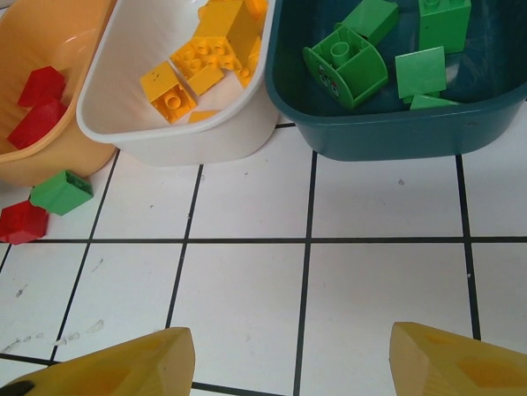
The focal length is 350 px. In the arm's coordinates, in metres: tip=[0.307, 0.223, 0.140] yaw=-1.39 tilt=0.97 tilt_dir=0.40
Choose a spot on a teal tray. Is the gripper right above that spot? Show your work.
Teal tray: pixel (397, 133)
Going straight down, the gripper lands at: (358, 370)
Error right in the image: about 0.044 m
Error up in the image: about 0.118 m
Image right, in the arm's axes = (cos(yaw), sin(yaw)) = (cos(-1.39), sin(-1.39)) = (0.180, -0.984)
Image up, in the arm's axes = (-sin(yaw), cos(yaw)) = (0.984, 0.180)
Move = error right * image right + error up * image up = 0.044 * (0.180, -0.984) + 0.118 * (0.984, 0.180) = (0.124, -0.022) m
Goal = tip + move = (0.307, 0.223) + (0.124, -0.022) = (0.431, 0.201) m
Length of the move = sqrt(0.124^2 + (-0.022)^2) = 0.126 m
Lined up (within 0.02 m)? 0.126 >= 0.02, so no
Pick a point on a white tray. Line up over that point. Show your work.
White tray: pixel (160, 142)
Going straight down, the gripper lands at: (358, 370)
Error right in the image: about -0.117 m
Error up in the image: about 0.151 m
Image right, in the arm's axes = (cos(yaw), sin(yaw)) = (cos(-1.39), sin(-1.39)) = (0.180, -0.984)
Image up, in the arm's axes = (-sin(yaw), cos(yaw)) = (0.984, 0.180)
Move = error right * image right + error up * image up = -0.117 * (0.180, -0.984) + 0.151 * (0.984, 0.180) = (0.128, 0.142) m
Goal = tip + move = (0.307, 0.223) + (0.128, 0.142) = (0.435, 0.365) m
Length of the move = sqrt(0.128^2 + 0.142^2) = 0.191 m
Lined up before the move (within 0.02 m)? 0.191 >= 0.02, so no
